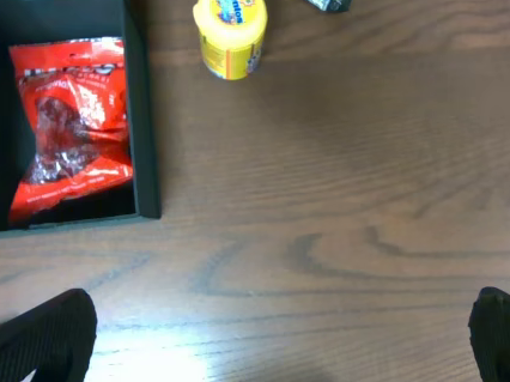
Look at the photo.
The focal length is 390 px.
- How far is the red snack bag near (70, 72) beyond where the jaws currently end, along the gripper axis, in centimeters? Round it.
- Roughly 26 centimeters ahead of the tips.
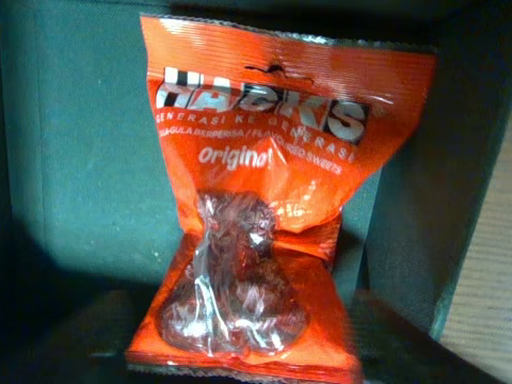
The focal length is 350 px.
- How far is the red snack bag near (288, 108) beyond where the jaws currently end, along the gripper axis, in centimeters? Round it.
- Roughly 7 centimeters ahead of the tips.
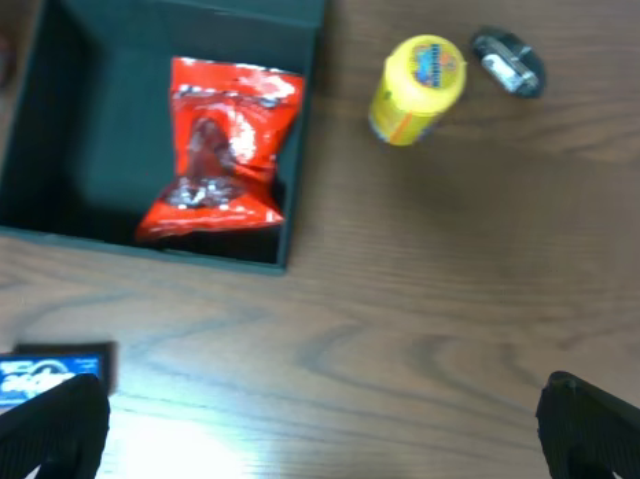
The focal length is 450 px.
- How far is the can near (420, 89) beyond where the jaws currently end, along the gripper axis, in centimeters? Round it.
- Roughly 26 centimeters ahead of the tips.
